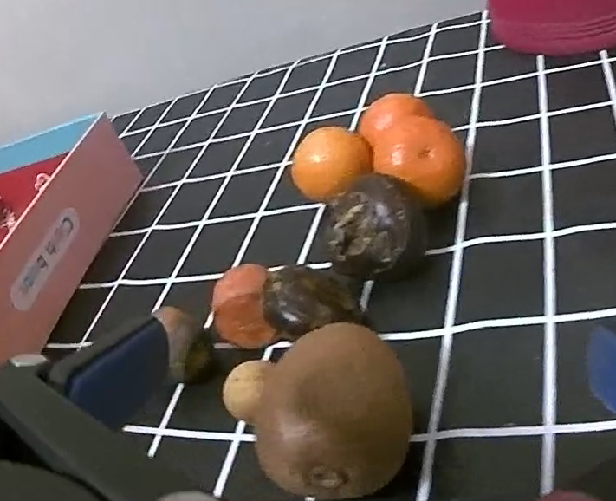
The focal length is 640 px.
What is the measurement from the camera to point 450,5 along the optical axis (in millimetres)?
474

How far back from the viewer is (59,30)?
59.9 centimetres

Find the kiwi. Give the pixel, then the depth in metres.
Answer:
(333, 419), 0.179 metres

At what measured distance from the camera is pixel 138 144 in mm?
509

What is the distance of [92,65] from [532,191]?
49.6 centimetres

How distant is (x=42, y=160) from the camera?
1.519ft

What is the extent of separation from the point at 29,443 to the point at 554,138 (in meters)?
0.283

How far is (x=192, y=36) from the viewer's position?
562 millimetres

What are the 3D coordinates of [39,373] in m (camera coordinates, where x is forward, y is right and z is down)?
(0.095, -0.043, 0.020)

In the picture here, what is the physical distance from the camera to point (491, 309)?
0.779ft

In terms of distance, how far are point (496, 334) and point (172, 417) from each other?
0.452 feet

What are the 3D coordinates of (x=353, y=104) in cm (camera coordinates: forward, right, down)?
(41.0, 2.9, -9.5)

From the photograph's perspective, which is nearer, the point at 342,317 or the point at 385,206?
the point at 342,317

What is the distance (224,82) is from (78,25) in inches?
7.32

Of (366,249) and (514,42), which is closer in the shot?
(366,249)

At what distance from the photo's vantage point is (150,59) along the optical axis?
1.940 ft

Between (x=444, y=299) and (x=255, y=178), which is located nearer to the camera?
(x=444, y=299)

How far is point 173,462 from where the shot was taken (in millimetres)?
245
